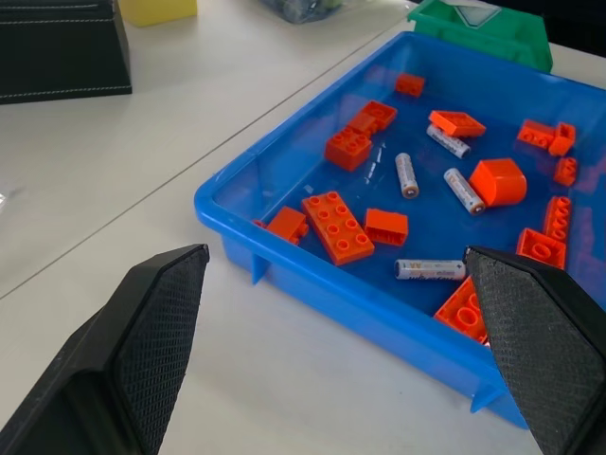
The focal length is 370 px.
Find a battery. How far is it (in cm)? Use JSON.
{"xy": [470, 199], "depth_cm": 29.7}
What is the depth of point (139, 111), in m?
0.38
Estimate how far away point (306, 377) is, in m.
0.22
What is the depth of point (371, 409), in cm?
20.8
